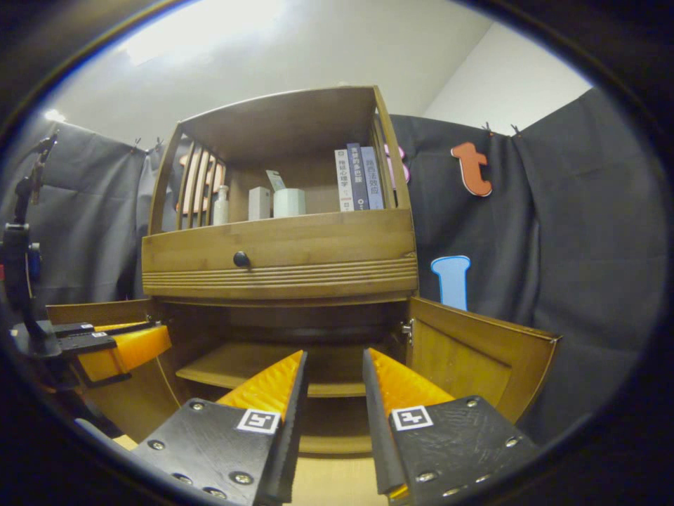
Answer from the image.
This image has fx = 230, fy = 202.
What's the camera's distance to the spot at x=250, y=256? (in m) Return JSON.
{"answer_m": 0.332}
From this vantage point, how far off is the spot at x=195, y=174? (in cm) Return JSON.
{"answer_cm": 49.1}
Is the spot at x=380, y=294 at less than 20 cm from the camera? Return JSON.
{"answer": false}
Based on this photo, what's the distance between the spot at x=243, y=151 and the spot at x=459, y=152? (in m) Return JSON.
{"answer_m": 0.858}
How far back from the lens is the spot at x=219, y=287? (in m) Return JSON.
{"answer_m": 0.332}
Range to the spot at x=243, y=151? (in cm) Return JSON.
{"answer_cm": 62.3}
